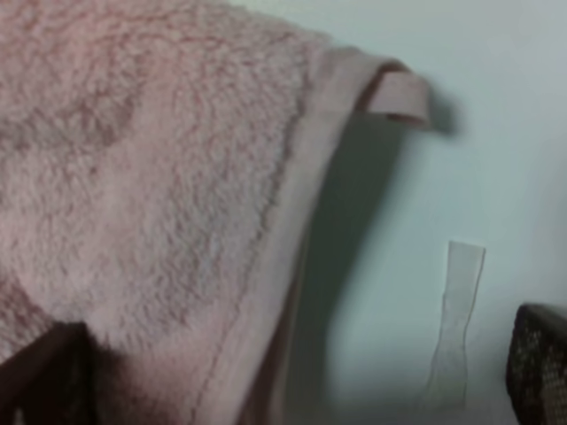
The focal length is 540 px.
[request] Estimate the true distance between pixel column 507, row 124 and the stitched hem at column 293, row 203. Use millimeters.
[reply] Somewhere around 48 mm.
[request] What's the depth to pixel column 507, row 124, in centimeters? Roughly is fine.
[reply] Pixel column 507, row 124 sits about 11 cm away.
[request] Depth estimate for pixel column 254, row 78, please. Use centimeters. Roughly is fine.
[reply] It's about 8 cm away.
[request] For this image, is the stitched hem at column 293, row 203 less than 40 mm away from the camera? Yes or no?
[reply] No
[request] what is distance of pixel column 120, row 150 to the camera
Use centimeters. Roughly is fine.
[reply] About 9 cm from the camera.
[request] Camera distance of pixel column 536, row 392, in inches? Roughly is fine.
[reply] 4 in, roughly.
